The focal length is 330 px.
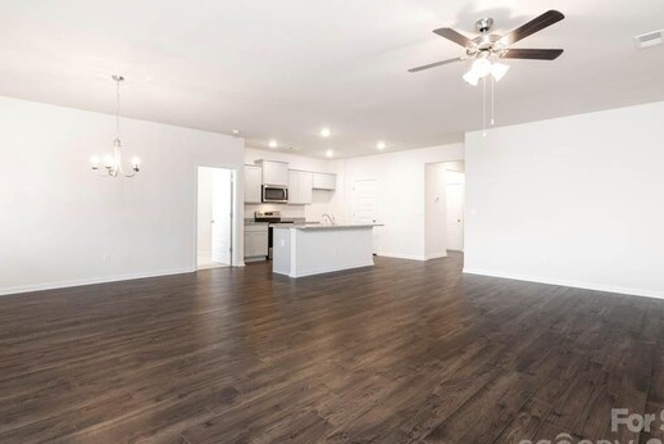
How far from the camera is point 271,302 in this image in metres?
4.60

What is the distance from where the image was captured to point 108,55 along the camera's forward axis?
336 cm

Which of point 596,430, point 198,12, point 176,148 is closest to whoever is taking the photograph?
point 596,430

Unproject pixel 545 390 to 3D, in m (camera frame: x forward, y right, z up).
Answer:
(2.39, 1.52, -1.20)

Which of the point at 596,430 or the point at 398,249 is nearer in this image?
the point at 596,430

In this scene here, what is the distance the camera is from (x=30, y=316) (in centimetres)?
392

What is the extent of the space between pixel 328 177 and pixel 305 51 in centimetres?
703

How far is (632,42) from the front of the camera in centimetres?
306

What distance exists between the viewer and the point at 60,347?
122 inches

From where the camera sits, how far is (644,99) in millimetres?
4684

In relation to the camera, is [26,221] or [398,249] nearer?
[26,221]

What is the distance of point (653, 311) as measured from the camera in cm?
428

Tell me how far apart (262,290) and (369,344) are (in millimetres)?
2544

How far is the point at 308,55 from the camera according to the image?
331cm

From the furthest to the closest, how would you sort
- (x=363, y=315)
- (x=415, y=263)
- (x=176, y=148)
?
(x=415, y=263)
(x=176, y=148)
(x=363, y=315)

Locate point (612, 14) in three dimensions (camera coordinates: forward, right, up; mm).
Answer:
(2615, 2288, 1696)

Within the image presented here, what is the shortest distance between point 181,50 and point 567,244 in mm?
6403

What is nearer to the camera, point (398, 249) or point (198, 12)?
point (198, 12)

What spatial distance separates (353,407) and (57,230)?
5.51 metres

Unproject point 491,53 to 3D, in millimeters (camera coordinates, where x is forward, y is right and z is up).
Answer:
(2769, 1371, 1455)

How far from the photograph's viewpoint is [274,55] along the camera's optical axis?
3.32m

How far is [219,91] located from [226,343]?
10.5ft

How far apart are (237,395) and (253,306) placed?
2149mm
